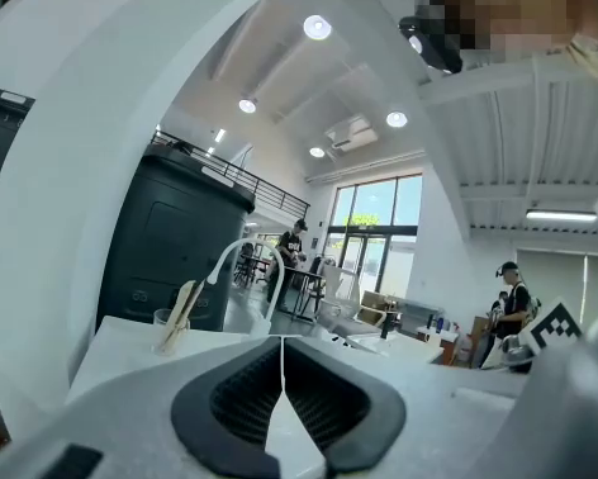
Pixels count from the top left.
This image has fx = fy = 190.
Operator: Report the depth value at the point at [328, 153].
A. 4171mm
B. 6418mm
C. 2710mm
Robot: B.
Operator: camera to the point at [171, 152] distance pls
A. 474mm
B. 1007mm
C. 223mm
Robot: A.
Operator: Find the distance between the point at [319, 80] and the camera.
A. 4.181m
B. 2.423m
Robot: A.
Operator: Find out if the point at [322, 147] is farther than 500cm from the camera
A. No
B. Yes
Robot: B.
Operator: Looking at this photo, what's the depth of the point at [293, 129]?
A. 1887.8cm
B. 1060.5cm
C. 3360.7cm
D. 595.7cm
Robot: D.
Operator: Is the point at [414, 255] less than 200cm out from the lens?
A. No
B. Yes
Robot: A.
